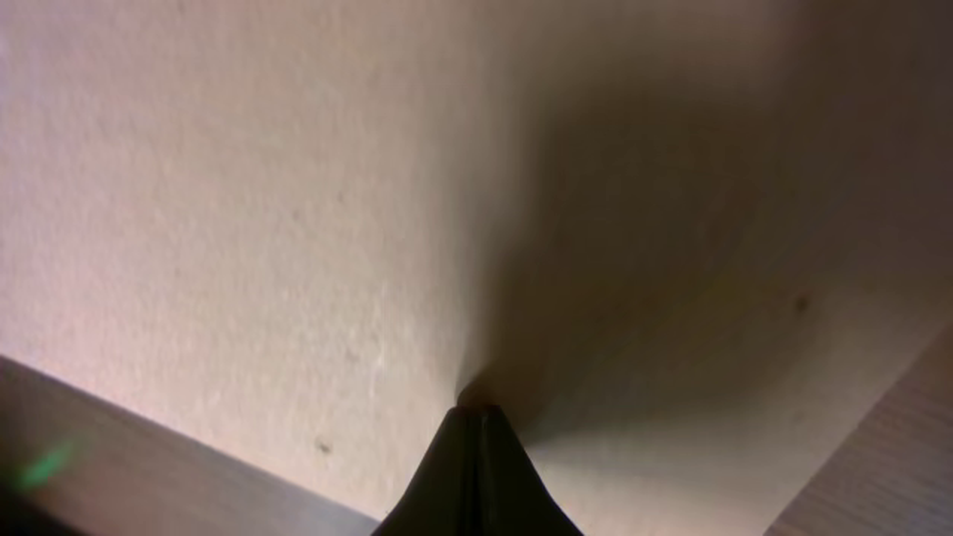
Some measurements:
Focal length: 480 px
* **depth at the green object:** 286 mm.
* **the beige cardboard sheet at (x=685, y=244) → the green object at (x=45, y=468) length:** 378 mm.
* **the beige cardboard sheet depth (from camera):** 75 mm.
